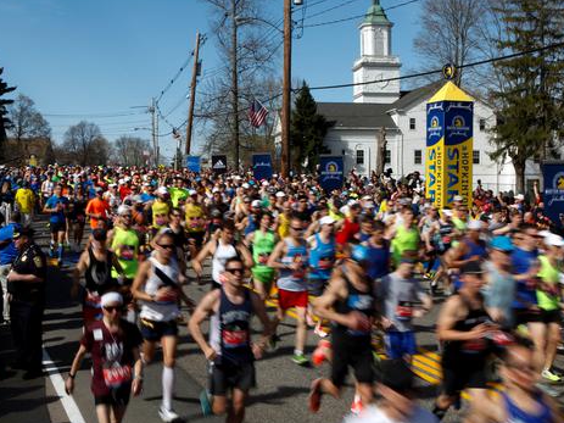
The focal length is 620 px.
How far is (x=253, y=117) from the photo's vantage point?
28.4m

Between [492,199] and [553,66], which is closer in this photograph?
[492,199]

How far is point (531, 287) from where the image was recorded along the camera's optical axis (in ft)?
24.4

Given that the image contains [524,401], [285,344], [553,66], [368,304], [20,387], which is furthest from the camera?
[553,66]

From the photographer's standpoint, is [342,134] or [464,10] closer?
[464,10]

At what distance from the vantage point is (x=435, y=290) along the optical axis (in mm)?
13187

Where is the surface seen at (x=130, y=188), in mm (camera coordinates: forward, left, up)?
(20580, 5081, 779)

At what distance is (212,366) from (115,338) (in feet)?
3.15

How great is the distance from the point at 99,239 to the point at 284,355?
3.21m

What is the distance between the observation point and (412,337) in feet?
22.3

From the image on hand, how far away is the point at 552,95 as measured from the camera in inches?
1575

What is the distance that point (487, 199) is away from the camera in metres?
24.4

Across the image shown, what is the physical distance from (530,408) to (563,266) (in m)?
5.57

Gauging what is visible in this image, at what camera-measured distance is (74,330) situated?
32.6ft

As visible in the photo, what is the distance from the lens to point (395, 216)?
13086 mm

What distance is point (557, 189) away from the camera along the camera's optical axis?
55.3ft

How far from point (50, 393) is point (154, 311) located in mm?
1687

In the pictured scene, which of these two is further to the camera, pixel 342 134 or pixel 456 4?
pixel 342 134

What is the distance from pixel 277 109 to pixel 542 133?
1569 inches

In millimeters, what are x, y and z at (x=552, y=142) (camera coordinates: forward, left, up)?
(40752, -17752, 4563)

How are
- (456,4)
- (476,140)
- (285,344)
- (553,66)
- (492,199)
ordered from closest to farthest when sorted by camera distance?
(285,344), (492,199), (553,66), (456,4), (476,140)

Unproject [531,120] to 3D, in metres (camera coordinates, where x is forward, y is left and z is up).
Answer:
(40.37, -16.25, 5.95)

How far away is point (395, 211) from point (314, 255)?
630 centimetres
